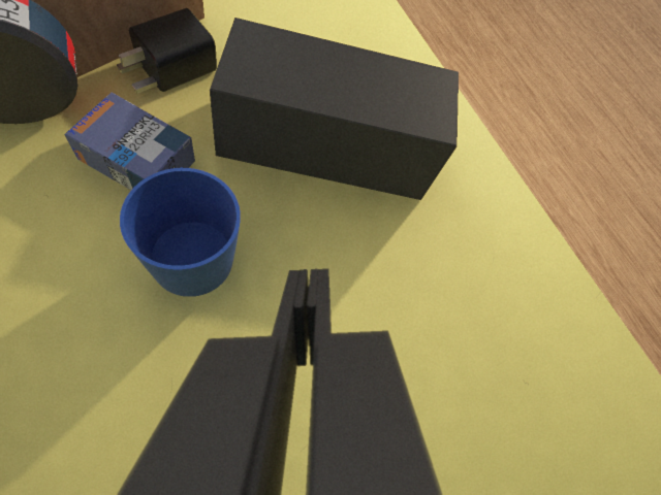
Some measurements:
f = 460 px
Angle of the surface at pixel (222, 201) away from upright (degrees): 5°
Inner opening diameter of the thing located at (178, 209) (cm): 6 cm
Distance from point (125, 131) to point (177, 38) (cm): 8 cm
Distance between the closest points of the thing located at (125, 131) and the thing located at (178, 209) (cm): 2 cm
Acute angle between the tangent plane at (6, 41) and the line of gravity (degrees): 0°
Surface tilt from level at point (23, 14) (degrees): 39°
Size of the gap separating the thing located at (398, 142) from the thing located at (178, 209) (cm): 5 cm
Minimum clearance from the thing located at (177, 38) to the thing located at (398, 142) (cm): 2 cm
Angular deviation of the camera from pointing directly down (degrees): 27°
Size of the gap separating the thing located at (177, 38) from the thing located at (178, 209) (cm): 11 cm
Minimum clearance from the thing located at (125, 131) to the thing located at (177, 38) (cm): 2 cm
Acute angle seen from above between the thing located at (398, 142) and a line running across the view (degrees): 8°
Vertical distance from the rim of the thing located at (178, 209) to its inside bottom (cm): 5 cm
